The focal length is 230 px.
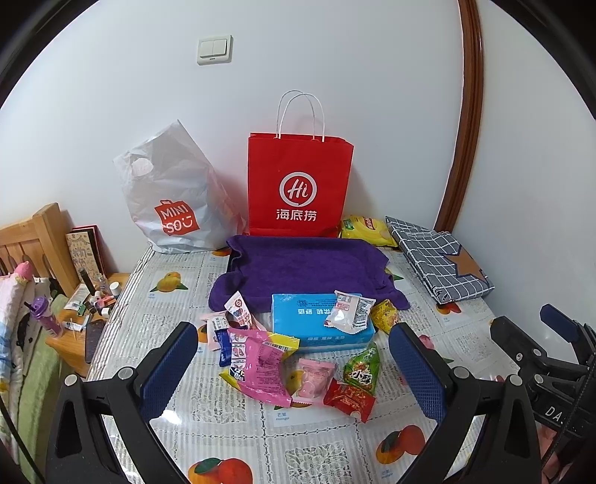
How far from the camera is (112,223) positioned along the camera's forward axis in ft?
1.94

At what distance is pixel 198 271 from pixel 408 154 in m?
0.68

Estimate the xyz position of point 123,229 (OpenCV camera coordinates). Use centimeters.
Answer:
(-57.5, -9.8, 61.1)

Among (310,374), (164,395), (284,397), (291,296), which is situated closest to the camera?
(164,395)

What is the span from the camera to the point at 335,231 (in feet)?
1.88

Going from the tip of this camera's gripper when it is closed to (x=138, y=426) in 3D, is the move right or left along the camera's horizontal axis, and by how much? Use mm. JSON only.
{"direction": "left", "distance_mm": 43}

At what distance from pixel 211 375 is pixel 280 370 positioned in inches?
4.31

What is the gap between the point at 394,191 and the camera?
2.184 feet

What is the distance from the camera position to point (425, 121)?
53.2cm

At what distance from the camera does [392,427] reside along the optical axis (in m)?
0.24

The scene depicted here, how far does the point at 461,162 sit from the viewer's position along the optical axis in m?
0.57

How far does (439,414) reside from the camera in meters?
0.05

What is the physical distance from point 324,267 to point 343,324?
0.722 feet

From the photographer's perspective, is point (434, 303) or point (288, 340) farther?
point (434, 303)

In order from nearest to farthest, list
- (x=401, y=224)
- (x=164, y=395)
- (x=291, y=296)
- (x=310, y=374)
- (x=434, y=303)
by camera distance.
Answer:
(x=164, y=395)
(x=310, y=374)
(x=291, y=296)
(x=434, y=303)
(x=401, y=224)

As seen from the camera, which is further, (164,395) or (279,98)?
(279,98)

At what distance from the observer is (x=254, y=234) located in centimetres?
56.2

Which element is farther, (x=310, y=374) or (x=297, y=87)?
(x=297, y=87)

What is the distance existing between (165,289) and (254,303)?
0.20 m

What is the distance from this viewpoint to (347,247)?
1.874ft

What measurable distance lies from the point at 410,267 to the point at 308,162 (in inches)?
14.82

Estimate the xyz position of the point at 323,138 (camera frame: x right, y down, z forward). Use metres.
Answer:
(0.075, -0.300, 0.511)

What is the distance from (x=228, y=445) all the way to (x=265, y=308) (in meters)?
0.24

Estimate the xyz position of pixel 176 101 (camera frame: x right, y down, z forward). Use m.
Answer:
(-0.306, -0.409, 0.434)

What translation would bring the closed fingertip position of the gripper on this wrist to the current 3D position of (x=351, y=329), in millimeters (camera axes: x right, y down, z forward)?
(82, 66, 177)

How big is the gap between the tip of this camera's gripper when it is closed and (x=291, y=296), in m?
0.23

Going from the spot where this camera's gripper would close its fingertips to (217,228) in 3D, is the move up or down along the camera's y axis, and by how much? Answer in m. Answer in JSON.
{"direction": "up", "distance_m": 0.105}
